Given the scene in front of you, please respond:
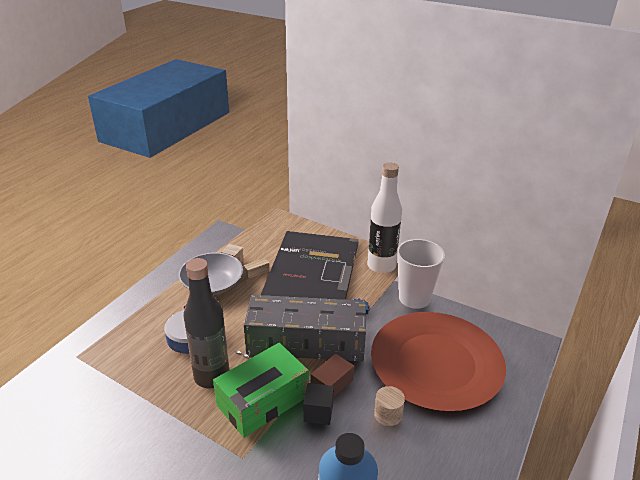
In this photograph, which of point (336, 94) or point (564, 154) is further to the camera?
point (336, 94)

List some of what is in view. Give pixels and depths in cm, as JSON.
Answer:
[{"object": "box", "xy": [261, 389], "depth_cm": 87.6}, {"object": "cube", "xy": [318, 403], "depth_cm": 88.2}]

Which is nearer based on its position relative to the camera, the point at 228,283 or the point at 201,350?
the point at 201,350

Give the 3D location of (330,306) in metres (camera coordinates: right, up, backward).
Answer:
(0.018, -0.115, -1.016)

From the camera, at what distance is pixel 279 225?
1.347 meters

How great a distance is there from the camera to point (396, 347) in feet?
3.370

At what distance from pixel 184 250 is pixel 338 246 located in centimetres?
33.1

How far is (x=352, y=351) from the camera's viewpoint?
3.261 feet

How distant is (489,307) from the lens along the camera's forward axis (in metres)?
1.516

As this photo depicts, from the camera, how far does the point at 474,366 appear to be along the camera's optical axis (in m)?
0.997

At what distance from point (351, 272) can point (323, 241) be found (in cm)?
11.7

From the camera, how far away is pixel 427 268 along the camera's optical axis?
104.9 cm

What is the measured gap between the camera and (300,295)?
1131 millimetres

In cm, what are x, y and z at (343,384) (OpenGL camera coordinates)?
(3.8, -23.4, -95.3)

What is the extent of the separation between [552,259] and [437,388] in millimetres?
565

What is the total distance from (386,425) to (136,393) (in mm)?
401

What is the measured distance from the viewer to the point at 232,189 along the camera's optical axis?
3179 millimetres

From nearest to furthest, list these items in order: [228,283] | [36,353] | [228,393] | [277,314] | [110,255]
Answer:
[228,393] → [277,314] → [228,283] → [36,353] → [110,255]
